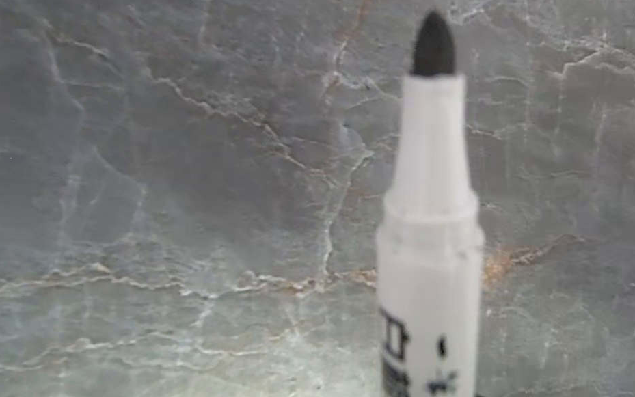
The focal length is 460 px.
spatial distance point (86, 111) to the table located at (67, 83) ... 0.3 inches
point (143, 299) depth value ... 5.7 inches
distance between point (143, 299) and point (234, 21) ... 3.1 inches
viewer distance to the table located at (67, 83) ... 5.3 inches
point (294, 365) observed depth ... 6.1 inches
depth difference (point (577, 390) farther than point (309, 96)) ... 1.3 inches
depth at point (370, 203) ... 6.0 inches
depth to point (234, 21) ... 5.4 inches
